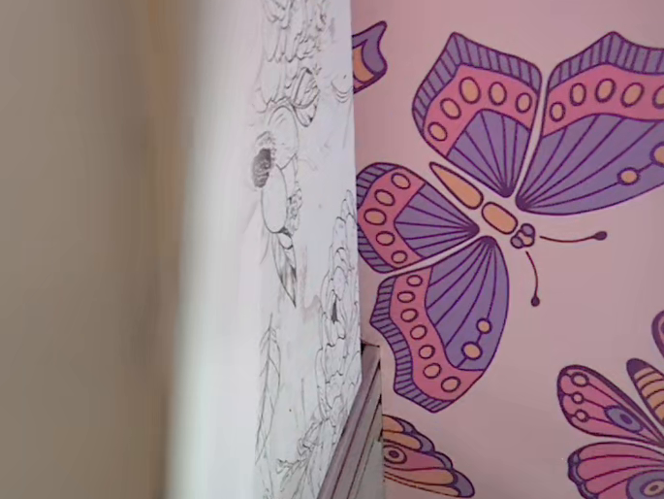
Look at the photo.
- Which lies at the greater depth: pixel [268, 167] or pixel [554, 191]? Format: JSON
- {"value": "pixel [554, 191]"}
- How far are pixel [268, 167] and pixel [554, 191] from each other? In millimetres, please. Format: JSON
- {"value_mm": 235}
- Tell me the distance between the camera and pixel [405, 248]. In millimetres, please. Format: JSON
- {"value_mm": 481}
- Need to know if pixel [594, 191] is further from the camera than pixel [446, 421]. Format: JSON
- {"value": false}
- Find the depth of pixel [369, 187]. In millimetres, please. Format: JSON
- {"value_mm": 471}
- How much is the distance from pixel [522, 490] to pixel [405, 248]? In millimetres, please. Format: JSON
- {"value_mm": 184}
- How far is pixel [522, 490] from me, looking through this camera? In millimetres, please. Format: JSON
- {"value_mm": 531}
